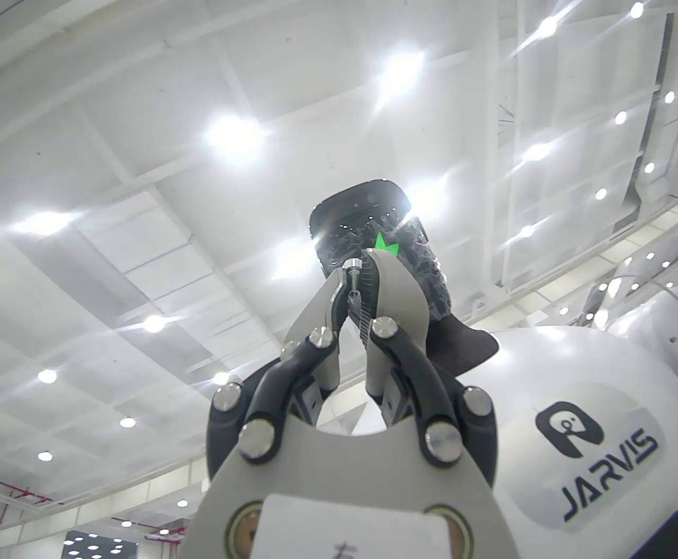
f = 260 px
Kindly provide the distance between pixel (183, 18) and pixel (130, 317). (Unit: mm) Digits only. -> 4311
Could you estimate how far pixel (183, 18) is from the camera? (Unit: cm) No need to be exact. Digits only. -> 268
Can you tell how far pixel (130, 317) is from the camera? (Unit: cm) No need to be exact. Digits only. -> 392
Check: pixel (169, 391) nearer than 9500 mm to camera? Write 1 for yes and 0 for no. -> 1
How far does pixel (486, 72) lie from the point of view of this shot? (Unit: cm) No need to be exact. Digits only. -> 289
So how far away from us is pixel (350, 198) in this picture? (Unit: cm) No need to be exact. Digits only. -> 34
